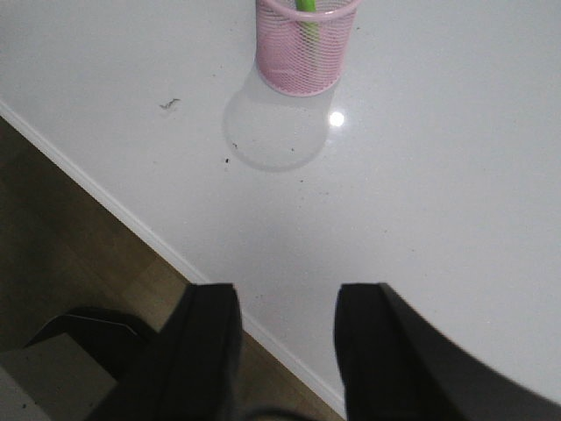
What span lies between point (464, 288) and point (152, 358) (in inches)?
11.94

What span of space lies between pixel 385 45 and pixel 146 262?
0.935 meters

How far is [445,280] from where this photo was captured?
33.6 cm

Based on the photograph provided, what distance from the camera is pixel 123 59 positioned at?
0.397 meters

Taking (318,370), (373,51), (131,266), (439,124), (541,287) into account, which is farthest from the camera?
(131,266)

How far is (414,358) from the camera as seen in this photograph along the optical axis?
0.272 ft

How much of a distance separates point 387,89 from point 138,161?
23.0 cm

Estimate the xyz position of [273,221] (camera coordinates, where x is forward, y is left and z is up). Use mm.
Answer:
(349, 3, -17)

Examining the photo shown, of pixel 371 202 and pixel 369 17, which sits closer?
pixel 371 202

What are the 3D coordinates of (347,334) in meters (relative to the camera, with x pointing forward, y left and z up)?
(0.097, -0.016, -0.030)

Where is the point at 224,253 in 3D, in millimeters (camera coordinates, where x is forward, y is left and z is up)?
(339, 42, -42)

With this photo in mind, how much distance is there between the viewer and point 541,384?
0.312 metres

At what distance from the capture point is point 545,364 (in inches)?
12.48

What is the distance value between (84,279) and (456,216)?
105.1 cm

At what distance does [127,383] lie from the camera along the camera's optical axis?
0.078m

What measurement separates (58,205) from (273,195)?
105.8cm

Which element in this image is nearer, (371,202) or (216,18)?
(371,202)

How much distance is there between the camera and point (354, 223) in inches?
13.80

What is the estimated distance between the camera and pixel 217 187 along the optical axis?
35.8 cm

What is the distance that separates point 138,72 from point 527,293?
37.4 centimetres

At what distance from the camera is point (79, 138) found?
0.369 m

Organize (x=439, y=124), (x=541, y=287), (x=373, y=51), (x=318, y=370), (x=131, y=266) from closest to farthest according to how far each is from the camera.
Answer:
(x=318, y=370) < (x=541, y=287) < (x=439, y=124) < (x=373, y=51) < (x=131, y=266)

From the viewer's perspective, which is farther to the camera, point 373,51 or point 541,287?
point 373,51
